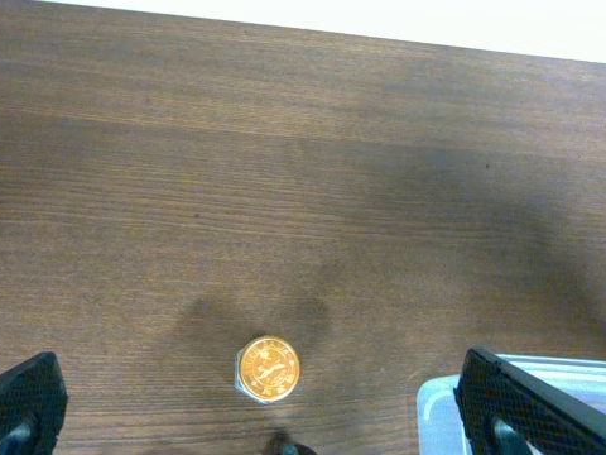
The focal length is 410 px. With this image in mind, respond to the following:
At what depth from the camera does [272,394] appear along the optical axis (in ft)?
0.845

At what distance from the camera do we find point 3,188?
0.322m

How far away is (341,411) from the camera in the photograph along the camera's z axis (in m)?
0.311

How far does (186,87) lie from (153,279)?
19.9 centimetres

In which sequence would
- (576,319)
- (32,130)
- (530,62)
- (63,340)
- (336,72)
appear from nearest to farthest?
(63,340) → (32,130) → (576,319) → (336,72) → (530,62)

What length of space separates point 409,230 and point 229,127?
0.645ft

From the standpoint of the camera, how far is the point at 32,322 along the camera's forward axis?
288 millimetres

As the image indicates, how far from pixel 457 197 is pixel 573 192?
0.436ft

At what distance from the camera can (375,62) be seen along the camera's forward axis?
0.467 m

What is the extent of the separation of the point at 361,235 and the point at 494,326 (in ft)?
0.448

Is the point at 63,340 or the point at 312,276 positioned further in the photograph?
the point at 312,276

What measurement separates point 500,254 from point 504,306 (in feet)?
0.163

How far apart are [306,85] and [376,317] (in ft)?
0.810

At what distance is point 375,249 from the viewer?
0.372 metres

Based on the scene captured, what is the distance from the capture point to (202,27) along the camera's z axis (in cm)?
43.8

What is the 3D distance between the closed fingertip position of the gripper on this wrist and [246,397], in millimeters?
228

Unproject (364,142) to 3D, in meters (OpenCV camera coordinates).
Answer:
(0.060, -0.085, 0.418)

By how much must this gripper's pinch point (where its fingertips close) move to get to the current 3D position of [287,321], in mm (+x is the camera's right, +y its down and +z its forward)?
(-4, 42, 235)

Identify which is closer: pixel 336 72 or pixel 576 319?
pixel 576 319

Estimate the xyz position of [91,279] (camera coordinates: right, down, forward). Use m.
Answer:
(-0.167, 0.041, 0.309)

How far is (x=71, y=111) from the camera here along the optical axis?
0.364 m

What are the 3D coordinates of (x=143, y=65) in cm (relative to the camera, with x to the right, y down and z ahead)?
(-16.2, -16.5, 40.2)

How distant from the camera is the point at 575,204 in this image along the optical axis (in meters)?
0.441

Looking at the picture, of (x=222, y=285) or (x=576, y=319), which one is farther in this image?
(x=576, y=319)

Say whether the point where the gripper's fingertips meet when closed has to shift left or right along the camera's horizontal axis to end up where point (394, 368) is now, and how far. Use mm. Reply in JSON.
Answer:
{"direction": "right", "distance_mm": 82}

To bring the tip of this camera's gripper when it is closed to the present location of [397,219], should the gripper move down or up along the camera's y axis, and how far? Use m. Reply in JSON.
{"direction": "up", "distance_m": 0.041}

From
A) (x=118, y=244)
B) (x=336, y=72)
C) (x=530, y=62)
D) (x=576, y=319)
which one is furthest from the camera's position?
(x=530, y=62)
